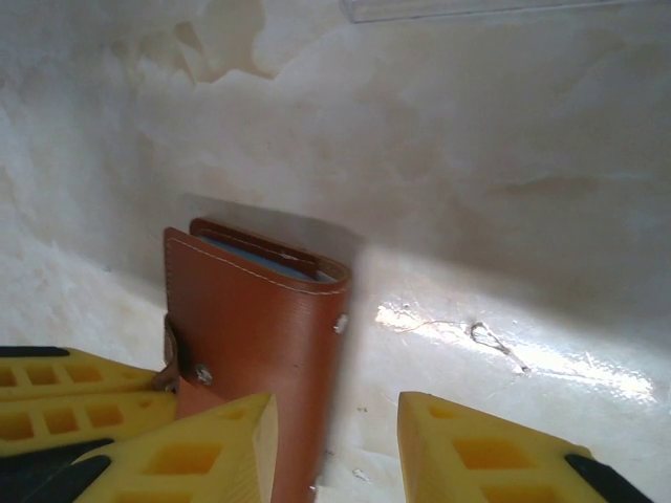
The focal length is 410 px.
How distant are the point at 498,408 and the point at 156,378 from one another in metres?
0.116

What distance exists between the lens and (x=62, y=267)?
22.4 centimetres

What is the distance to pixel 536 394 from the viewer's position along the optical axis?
0.120 metres

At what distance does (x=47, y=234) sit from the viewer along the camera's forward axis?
0.730ft

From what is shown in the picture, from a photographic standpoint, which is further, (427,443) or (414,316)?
(414,316)

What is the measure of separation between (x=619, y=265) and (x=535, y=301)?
0.022 metres

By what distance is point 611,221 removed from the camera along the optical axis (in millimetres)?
100

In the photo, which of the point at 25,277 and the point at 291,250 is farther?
the point at 25,277

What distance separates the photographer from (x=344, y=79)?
0.401ft

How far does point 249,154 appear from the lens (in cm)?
14.6

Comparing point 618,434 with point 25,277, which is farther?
point 25,277

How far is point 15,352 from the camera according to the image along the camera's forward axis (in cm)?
12.9

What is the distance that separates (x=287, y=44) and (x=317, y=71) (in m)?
0.013

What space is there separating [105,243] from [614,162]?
0.207 meters

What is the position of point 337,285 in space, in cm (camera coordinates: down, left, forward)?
(0.9, 0.0, 12.6)

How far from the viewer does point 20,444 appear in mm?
101

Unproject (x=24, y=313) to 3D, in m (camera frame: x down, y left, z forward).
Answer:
(0.037, 0.198, 0.260)
